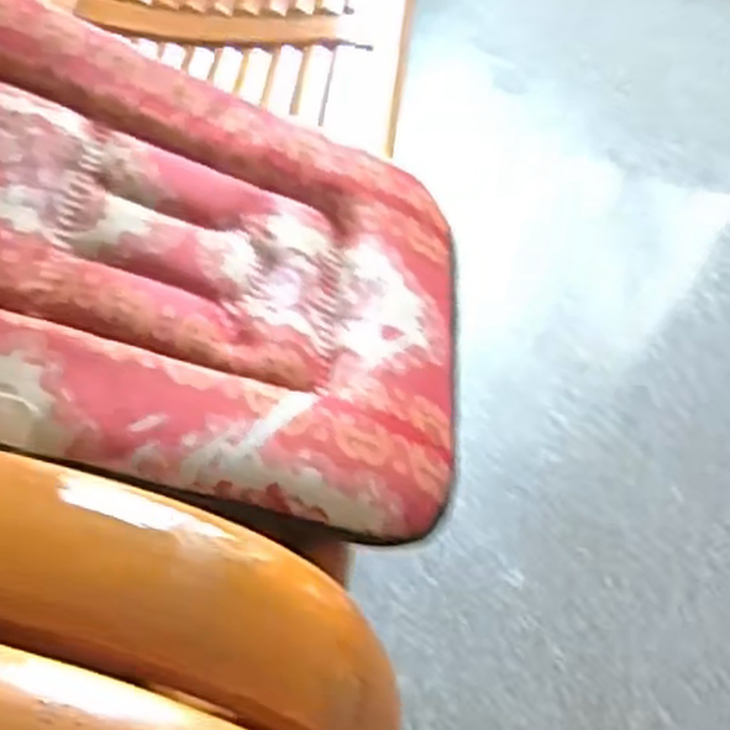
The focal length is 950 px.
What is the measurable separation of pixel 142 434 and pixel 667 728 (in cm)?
81.2

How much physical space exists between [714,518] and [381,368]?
0.807m

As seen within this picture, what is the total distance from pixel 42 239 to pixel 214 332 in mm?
172

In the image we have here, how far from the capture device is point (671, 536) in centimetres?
143.2

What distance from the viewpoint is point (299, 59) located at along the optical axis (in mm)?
1408

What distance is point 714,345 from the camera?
1765mm

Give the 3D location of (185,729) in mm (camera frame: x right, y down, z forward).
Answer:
(-86, 176, 432)

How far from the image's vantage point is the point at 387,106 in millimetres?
1364

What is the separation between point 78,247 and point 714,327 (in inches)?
50.79

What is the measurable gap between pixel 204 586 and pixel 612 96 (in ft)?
6.913

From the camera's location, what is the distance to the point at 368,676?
0.550 metres

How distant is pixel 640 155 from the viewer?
7.704 feet

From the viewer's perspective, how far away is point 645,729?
1179 millimetres

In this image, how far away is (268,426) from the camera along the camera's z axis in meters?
0.770

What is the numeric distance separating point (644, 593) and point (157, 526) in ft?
3.239

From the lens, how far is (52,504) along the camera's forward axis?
0.497m

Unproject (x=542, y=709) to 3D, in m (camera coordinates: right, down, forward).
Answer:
(0.210, 0.418, 1.147)

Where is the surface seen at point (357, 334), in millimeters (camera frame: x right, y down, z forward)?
(-12, -25, 913)
